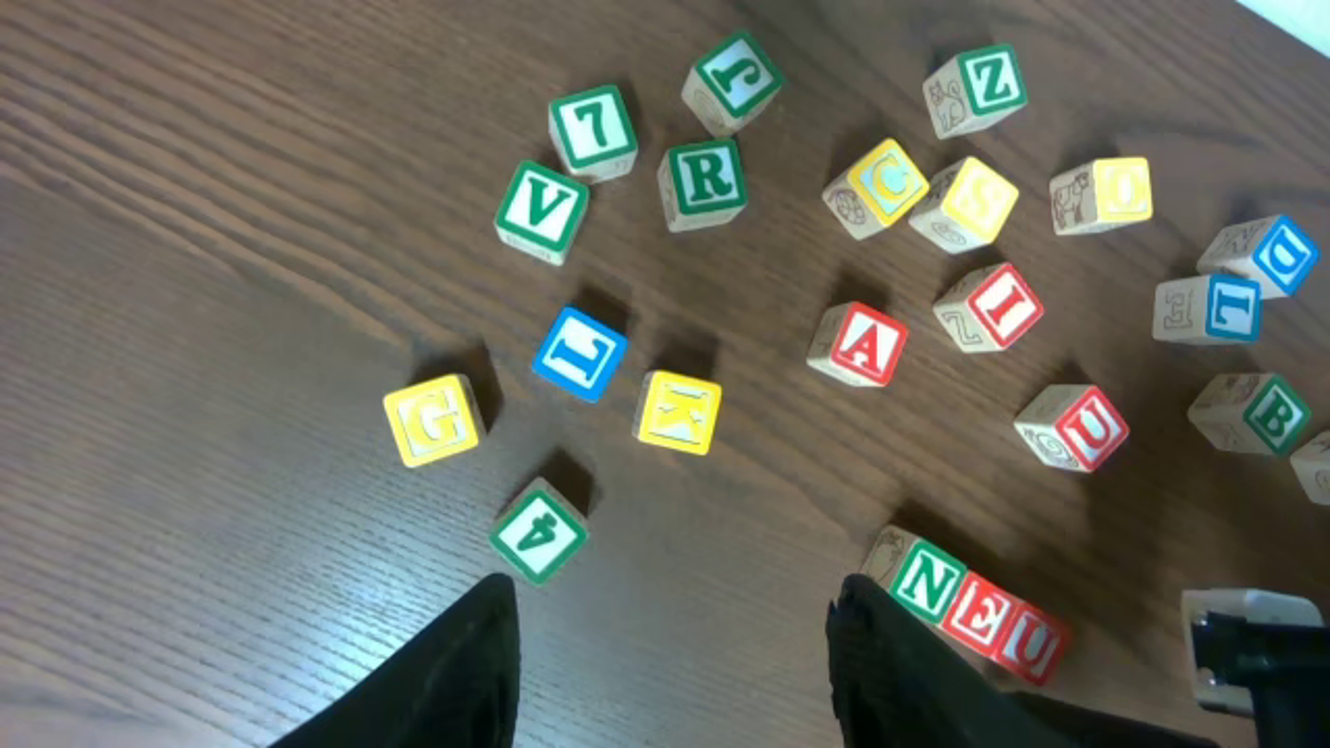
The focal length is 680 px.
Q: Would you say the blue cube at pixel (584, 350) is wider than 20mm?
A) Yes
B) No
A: A)
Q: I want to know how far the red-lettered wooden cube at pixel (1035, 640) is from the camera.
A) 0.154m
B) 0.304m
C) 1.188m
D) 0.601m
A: B)
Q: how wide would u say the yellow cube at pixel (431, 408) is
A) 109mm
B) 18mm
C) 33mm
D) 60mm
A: C)
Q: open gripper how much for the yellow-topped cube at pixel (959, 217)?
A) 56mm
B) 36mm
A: B)
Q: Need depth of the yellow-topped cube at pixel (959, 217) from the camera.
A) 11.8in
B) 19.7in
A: A)
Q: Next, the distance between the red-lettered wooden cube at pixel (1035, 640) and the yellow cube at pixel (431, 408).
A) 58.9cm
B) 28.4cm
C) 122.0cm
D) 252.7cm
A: B)
